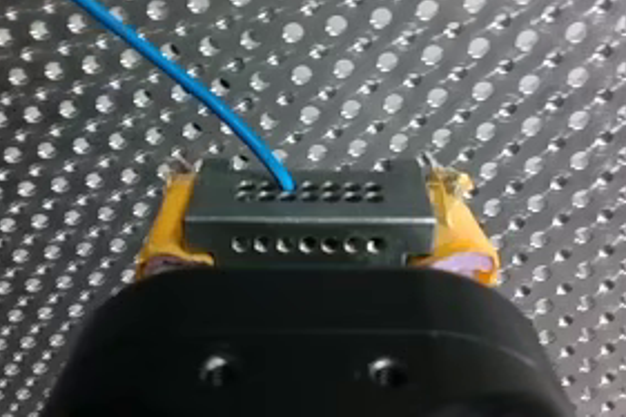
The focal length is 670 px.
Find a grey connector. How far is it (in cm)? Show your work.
Location: (306, 210)
Endpoints: (186, 212), (433, 215)
Span in pixels = √((433 - 186)² + (215 - 212)²) = 247 px
Real span ≈ 4.2 cm
Distance = focal length × real span / span in pixels = 670 × 4.2 / 247 = 11.4 cm
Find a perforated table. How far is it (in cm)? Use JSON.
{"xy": [506, 50], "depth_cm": 29.7}
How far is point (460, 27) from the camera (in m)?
0.30
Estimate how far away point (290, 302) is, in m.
0.08
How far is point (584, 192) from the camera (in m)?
0.33
